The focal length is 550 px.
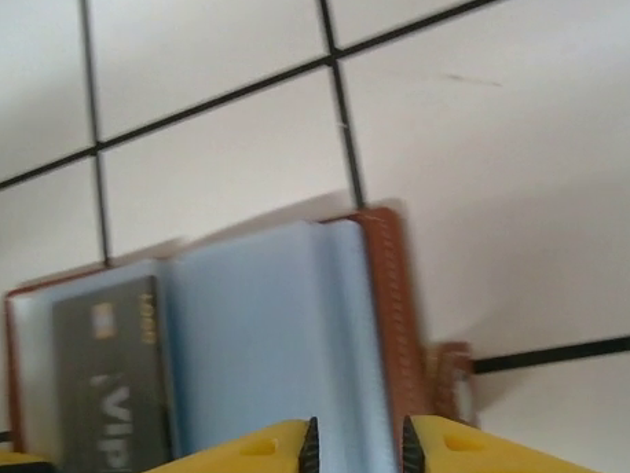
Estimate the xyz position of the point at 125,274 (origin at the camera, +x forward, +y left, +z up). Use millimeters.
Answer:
(184, 62, -13)

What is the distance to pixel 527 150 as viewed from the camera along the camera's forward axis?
142 millimetres

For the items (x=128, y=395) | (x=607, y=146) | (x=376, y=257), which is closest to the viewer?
(x=607, y=146)

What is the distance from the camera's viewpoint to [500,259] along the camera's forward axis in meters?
0.141

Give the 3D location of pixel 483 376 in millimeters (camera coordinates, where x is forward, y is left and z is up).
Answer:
(140, -44, -37)

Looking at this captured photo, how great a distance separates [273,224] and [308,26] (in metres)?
0.065

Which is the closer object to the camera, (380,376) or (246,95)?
(380,376)

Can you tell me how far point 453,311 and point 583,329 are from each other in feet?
0.108

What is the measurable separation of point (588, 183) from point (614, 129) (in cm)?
1.5

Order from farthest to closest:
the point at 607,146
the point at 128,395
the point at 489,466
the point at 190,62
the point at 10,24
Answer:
the point at 10,24 → the point at 190,62 → the point at 128,395 → the point at 607,146 → the point at 489,466

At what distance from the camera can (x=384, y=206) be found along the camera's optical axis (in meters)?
0.157

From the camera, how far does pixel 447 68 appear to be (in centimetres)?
15.4

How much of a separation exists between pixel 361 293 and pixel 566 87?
3.10 inches

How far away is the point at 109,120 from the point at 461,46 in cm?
13.2

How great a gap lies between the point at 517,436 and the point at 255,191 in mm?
106

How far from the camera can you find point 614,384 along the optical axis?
0.414 ft

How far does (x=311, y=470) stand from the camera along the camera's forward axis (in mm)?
90

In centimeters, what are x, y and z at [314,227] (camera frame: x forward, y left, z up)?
(16.1, 0.0, 0.3)

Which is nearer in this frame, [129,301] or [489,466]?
[489,466]

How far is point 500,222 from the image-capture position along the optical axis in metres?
0.143

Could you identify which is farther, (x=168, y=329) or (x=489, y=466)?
(x=168, y=329)

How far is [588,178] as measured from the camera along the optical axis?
0.135m

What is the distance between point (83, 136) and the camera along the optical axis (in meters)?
0.214
